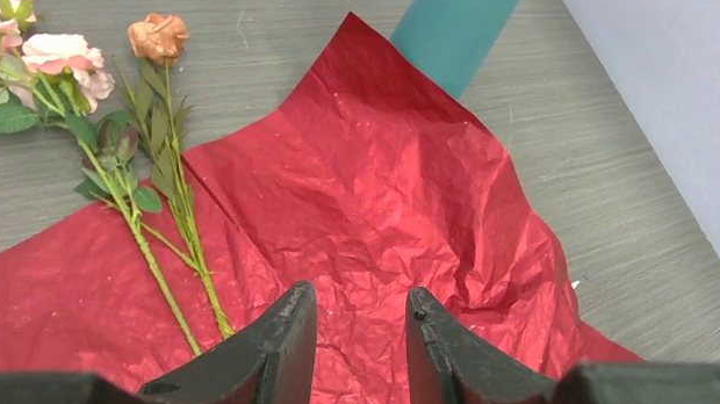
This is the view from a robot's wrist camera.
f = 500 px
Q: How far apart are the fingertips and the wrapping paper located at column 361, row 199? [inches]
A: 14.3 inches.
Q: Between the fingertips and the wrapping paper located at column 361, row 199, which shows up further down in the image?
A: The fingertips.
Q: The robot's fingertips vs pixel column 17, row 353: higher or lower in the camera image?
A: Higher.
